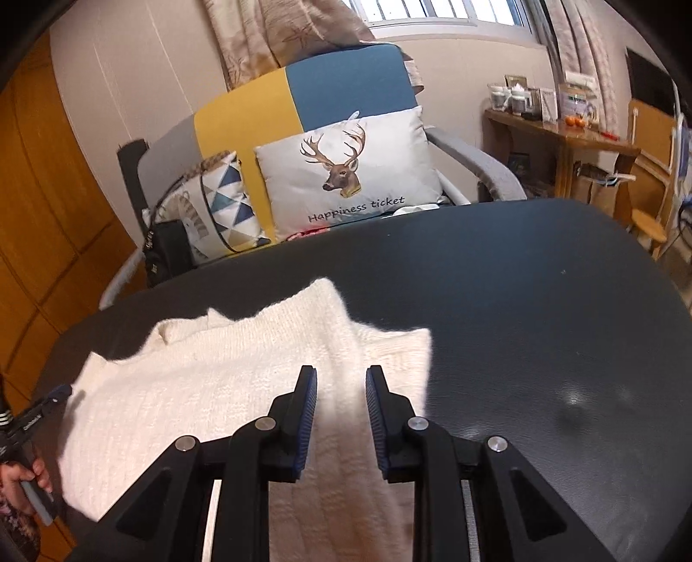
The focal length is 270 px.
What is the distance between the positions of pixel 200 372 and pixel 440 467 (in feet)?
0.73

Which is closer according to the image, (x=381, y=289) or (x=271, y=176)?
(x=381, y=289)

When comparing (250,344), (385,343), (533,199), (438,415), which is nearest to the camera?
(438,415)

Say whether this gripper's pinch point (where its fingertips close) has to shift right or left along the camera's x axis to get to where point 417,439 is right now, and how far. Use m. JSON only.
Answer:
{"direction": "right", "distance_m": 0.022}

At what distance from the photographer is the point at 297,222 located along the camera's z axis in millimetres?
733

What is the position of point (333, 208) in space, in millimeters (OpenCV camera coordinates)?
(-22, -252, 691)

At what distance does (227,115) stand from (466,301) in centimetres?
91.6

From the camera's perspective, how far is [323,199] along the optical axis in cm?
68.1

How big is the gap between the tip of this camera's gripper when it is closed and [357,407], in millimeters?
40

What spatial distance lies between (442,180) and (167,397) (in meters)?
0.91

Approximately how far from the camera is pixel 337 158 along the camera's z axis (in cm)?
63.2

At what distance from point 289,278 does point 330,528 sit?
10.43 inches

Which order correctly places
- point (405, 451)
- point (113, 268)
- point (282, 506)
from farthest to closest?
1. point (113, 268)
2. point (282, 506)
3. point (405, 451)

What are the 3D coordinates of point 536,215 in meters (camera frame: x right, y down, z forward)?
(0.259, -0.114, 0.269)

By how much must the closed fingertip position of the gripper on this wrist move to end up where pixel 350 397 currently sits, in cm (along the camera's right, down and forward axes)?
(0.4, 2.4, 3.2)

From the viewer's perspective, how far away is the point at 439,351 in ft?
0.63

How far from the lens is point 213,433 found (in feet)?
0.53

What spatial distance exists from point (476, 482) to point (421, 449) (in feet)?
0.07

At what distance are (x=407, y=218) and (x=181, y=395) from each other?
0.33 m

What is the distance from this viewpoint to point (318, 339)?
20.8cm

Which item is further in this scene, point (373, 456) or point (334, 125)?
point (334, 125)

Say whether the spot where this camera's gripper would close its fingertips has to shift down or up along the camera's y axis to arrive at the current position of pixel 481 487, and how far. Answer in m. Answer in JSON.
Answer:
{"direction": "down", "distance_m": 0.018}

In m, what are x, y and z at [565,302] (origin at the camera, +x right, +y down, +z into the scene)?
(0.202, 0.001, 0.176)

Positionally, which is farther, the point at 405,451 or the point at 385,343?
the point at 385,343

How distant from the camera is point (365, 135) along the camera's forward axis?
612 mm

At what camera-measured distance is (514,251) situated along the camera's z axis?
0.782ft

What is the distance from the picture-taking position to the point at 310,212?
706 mm
